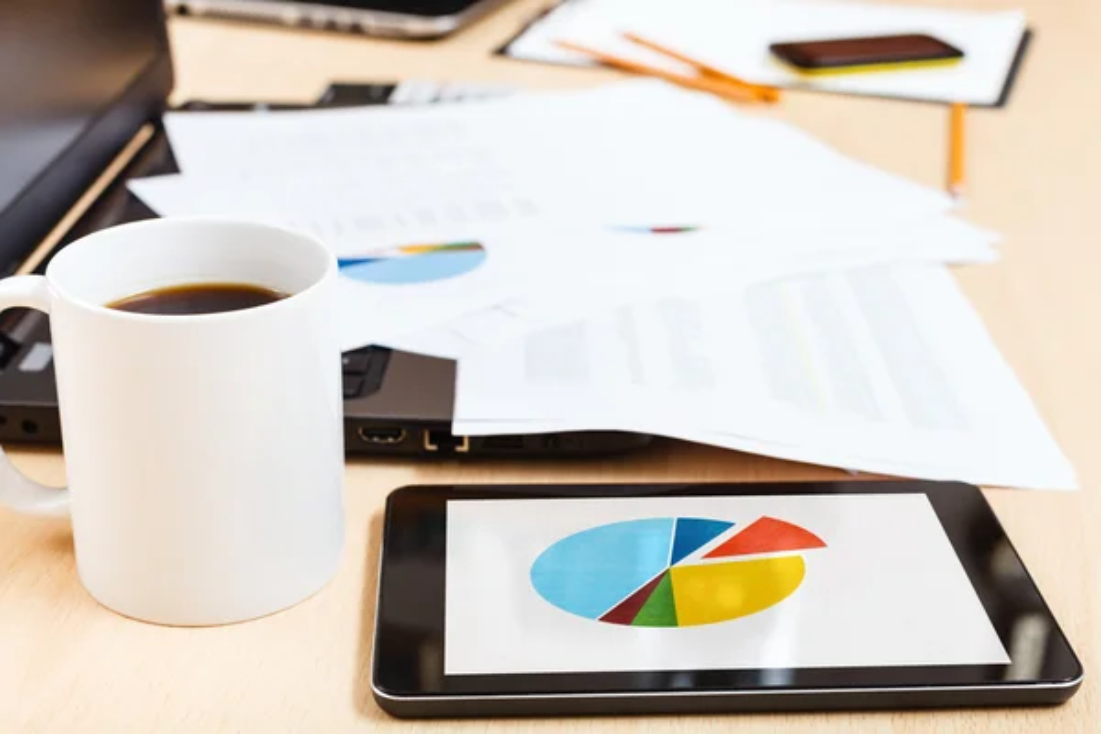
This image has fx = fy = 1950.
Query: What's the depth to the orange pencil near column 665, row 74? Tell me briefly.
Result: The range from the camera to the orange pencil near column 665, row 74 is 1.182 meters.
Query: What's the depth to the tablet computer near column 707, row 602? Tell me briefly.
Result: The range from the camera to the tablet computer near column 707, row 602 is 0.610 meters.
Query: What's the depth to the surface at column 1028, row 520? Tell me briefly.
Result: The range from the camera to the surface at column 1028, row 520 is 0.677 meters.
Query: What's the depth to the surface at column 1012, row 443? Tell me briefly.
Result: The range from the camera to the surface at column 1012, row 443 is 0.711 meters.
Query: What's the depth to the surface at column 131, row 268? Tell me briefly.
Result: The range from the camera to the surface at column 131, row 268 is 0.620 meters.
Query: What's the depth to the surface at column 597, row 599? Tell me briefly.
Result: The range from the camera to the surface at column 597, row 599 is 0.610 meters.
